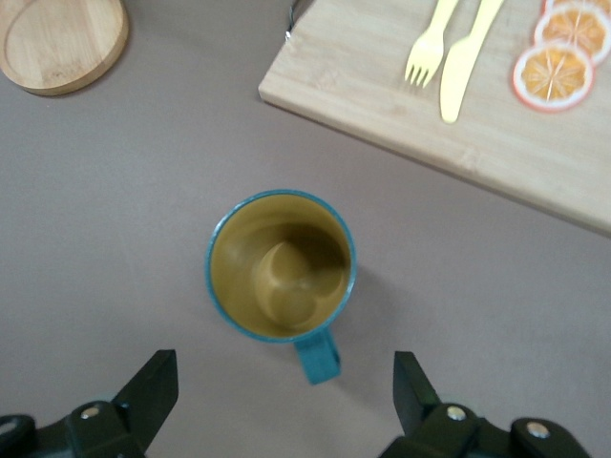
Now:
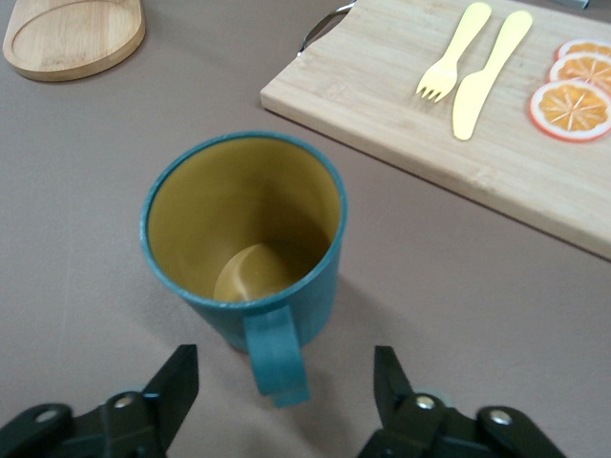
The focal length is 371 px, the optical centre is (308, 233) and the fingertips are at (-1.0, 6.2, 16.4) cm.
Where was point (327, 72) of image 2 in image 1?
[318, 56]
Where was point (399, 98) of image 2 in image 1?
[389, 80]
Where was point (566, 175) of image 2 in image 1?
[542, 148]
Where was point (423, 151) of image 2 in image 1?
[414, 138]
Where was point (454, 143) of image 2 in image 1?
[442, 126]
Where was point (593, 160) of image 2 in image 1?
[567, 130]
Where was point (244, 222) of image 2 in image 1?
[270, 235]
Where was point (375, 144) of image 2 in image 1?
[371, 134]
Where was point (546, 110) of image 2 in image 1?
[528, 80]
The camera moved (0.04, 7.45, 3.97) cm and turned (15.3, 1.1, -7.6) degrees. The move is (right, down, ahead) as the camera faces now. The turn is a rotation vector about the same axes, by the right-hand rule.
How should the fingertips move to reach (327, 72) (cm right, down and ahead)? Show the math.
Match in image 1: (318, 56)
Lens distortion: small
With the camera's turn undone = (318, 56) rotated by (-15.3, -1.1, 7.6) degrees = (325, 168)
Disparity in y = 168 - 72 = 96 px
Pixels from centre = 168 - 233 = -65 px
Depth = (focal length × move down - pixels from centre × move ahead) / disparity = (371 × 7.45 - (-65) × 3.97) / 96 = (2763.95 - (-258.05)) / 96 = 3022 / 96 = 31.5 cm
Right of the camera ≈ 1.7 cm
Down from the camera ≈ -13.8 cm
Offset = (right, down, depth) - fingertips = (1.7, -13.8, 31.5) - (-1.0, 6.2, 16.4) = (2.7, -20.0, 15.1) cm
Between the fingers? no
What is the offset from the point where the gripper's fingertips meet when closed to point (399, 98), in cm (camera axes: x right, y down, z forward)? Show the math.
Match in image 1: (389, 80)
Lens distortion: small
With the camera's turn undone = (389, 80) rotated by (-15.3, -1.1, 7.6) degrees = (388, 197)
Disparity in y = 197 - 98 = 99 px
Pixels from centre = 197 - 233 = -36 px
Depth = (focal length × move down - pixels from centre × move ahead) / disparity = (371 × 7.45 - (-36) × 3.97) / 99 = (2763.95 - (-142.92)) / 99 = 2906.87 / 99 = 29.4 cm
Right of the camera = (x - centre x) × depth / focal length = (399 - 308) × 29.4 / 371 = 7.2 cm
Down from the camera = (y - centre y) × depth / focal length = (98 - 233) × 29.4 / 371 = -10.7 cm
Offset = (right, down, depth) - fingertips = (7.2, -10.7, 29.4) - (-1.0, 6.2, 16.4) = (8.2, -16.9, 13.0) cm
Between the fingers? no
